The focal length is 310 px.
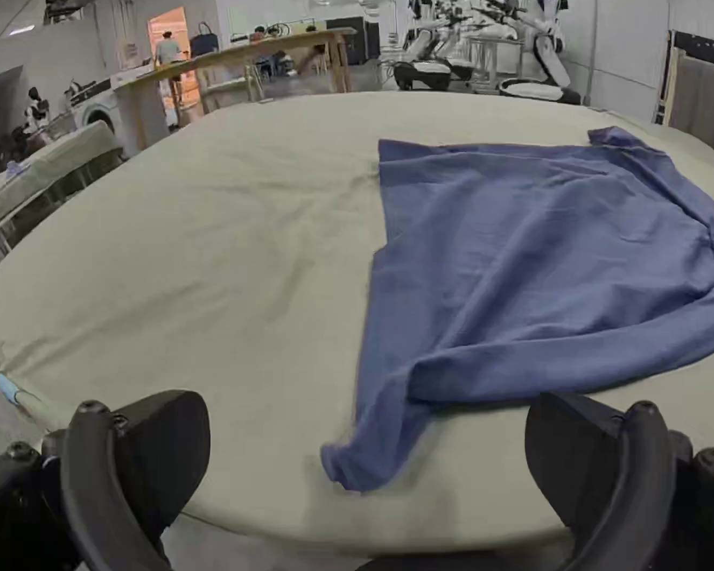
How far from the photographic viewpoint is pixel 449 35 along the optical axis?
3453 mm

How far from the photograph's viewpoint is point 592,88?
7.012 feet

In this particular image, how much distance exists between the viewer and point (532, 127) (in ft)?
1.821

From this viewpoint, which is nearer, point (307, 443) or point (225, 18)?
point (307, 443)

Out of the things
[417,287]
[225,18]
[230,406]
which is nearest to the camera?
[230,406]

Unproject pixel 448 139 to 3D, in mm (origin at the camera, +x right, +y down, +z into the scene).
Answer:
(165, -261, 490)

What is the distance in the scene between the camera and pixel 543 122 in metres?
0.588

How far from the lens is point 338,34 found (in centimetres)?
131.5

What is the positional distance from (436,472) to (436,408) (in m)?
0.038

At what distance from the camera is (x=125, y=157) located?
4.589ft

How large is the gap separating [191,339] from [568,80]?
3.011 meters

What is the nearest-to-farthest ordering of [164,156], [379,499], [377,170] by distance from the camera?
[379,499]
[377,170]
[164,156]

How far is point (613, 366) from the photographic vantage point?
0.152 meters

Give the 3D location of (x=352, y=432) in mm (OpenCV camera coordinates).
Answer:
(-3, 82, 159)

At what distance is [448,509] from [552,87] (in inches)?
112.72

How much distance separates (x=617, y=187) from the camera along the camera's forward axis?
293 mm

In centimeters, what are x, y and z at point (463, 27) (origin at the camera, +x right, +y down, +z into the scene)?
(156.0, -373.5, 319.9)

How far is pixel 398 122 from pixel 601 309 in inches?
22.22

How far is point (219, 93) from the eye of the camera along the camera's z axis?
240.0 centimetres

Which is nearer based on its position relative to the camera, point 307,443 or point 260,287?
point 307,443

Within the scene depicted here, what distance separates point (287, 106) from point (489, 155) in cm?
76.4

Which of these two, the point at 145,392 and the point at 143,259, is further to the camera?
the point at 143,259

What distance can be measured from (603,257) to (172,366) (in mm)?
371
